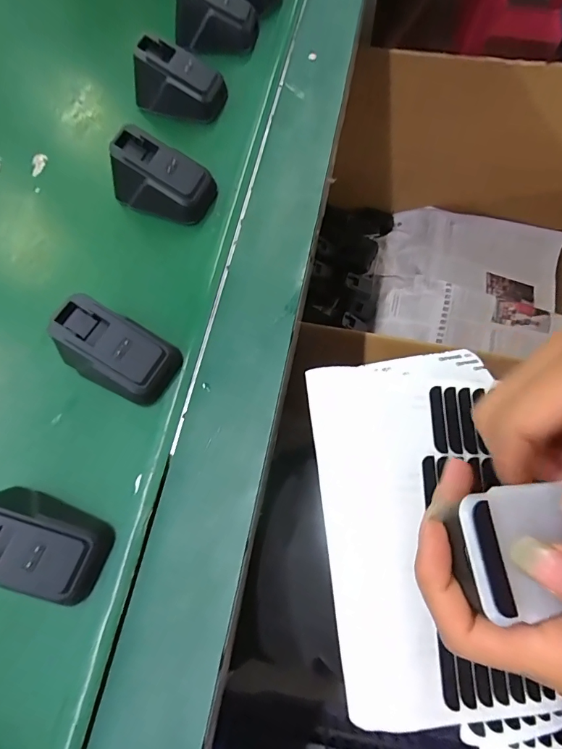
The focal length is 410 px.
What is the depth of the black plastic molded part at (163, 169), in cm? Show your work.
Opposite edges: (109, 147), (211, 206)
True size: about 8.2 cm
Apparent size = sqrt((211 - 109)^2 + (206 - 147)^2) = 118 px
Depth = focal length * true size / apparent size = 410 * 8.2 / 118 = 28.5 cm
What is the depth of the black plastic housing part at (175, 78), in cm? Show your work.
Opposite edges: (133, 69), (227, 95)
True size: about 7.6 cm
Apparent size = sqrt((227 - 133)^2 + (95 - 69)^2) = 98 px
Depth = focal length * true size / apparent size = 410 * 7.6 / 98 = 31.8 cm
